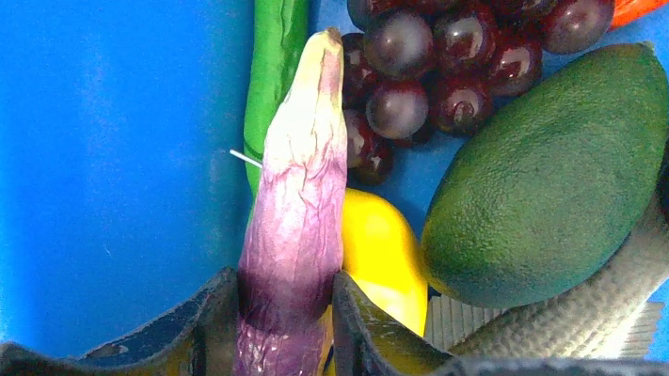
Find the true width of the avocado @ [539, 201].
A. 3 centimetres
B. 5 centimetres
B

Is the bin @ [77, 96] nearer the camera than the avocado @ [539, 201], or is it the reverse?
A. the bin
B. the avocado
A

